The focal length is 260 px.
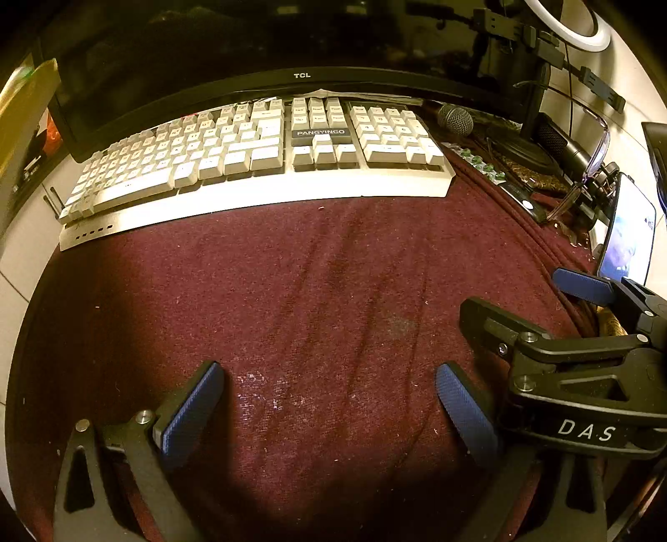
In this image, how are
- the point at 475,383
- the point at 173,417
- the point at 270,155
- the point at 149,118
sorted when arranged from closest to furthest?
1. the point at 173,417
2. the point at 475,383
3. the point at 270,155
4. the point at 149,118

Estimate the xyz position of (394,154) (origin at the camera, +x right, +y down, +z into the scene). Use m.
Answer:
(0.055, -0.114, 0.193)

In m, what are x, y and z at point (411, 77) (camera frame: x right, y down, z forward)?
(0.103, -0.266, 0.230)

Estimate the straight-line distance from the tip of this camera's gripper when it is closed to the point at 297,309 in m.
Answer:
0.03

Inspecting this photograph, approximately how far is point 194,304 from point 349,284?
0.09 metres

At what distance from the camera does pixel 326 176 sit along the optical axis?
0.20m

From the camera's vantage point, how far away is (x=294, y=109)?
0.714 feet

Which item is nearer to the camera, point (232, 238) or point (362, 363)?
point (362, 363)

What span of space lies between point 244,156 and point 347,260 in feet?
0.42

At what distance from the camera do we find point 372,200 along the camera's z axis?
0.615ft

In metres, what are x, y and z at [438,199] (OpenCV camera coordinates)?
(0.091, -0.073, 0.192)

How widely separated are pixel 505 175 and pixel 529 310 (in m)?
0.18

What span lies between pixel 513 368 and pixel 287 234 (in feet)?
0.48

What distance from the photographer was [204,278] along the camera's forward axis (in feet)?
0.48

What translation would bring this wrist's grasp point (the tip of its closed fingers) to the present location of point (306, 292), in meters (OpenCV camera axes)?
(-0.013, -0.032, 0.008)

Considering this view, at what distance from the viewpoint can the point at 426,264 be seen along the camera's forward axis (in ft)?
0.49

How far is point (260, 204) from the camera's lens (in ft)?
0.61

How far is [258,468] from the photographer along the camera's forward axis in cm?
8.7

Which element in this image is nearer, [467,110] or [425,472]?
[425,472]

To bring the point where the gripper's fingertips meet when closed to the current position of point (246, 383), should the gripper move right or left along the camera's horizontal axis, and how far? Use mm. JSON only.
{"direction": "left", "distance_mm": 39}

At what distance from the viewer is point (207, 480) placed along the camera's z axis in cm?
8.1

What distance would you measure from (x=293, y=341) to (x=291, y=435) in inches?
1.79

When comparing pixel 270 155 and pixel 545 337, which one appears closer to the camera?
pixel 545 337

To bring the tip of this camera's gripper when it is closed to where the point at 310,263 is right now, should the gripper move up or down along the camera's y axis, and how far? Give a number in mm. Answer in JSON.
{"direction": "up", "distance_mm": 49}

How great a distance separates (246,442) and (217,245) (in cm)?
12.5

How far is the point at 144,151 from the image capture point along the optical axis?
0.640 feet

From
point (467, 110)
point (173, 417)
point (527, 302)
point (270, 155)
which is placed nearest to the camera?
point (173, 417)
